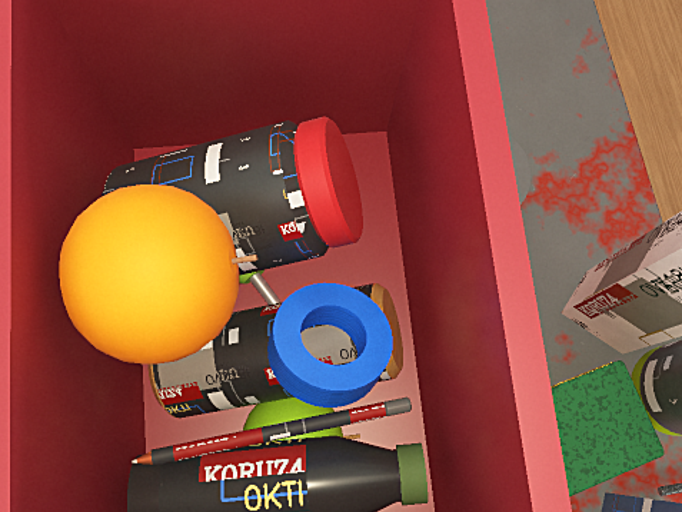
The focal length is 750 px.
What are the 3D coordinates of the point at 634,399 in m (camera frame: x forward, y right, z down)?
(0.461, 0.184, 0.090)

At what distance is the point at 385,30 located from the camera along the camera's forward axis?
394 mm

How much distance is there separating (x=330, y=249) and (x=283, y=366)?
17.0 centimetres

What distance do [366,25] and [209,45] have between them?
0.271 feet

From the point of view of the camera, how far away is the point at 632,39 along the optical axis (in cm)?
145.6

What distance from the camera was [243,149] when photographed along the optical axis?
34.3 cm

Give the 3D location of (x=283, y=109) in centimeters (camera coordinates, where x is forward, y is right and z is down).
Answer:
(47.4, -3.6, -9.3)

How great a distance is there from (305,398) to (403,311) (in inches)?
6.24

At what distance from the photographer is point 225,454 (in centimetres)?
37.4

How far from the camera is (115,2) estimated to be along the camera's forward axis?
350 mm

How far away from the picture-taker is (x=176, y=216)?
0.29 meters

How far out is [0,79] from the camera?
0.936 feet

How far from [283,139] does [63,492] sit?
174 millimetres

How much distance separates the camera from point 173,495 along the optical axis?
361 millimetres

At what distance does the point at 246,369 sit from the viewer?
396 millimetres

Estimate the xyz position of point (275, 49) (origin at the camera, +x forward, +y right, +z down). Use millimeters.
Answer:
(403, -35, -111)
